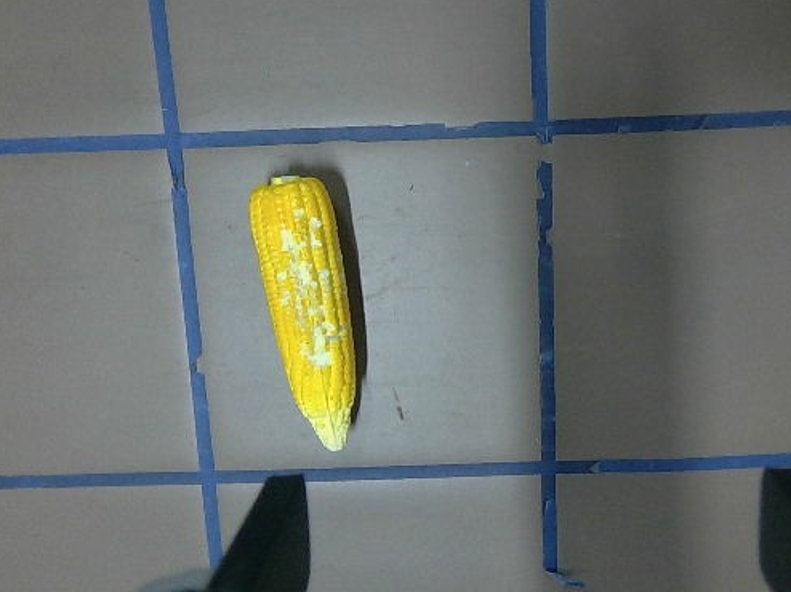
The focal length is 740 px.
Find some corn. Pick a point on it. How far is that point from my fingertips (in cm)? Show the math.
Where the fingertips would meet: at (527, 488), depth: about 16.0 cm
Corn: at (290, 212), depth: about 45.5 cm
Ahead = object depth - fingertip depth = 45.5 - 16.0 = 29.5 cm
Right of the fingertips: about -12.4 cm
Down from the fingertips: about -6.3 cm
Total distance = sqrt(ahead^2 + right^2 + down^2) = sqrt(29.5^2 + (-12.4)^2 + (-6.3)^2) = 32.6 cm
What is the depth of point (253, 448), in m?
0.523
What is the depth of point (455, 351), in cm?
50.8
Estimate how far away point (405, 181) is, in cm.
48.6
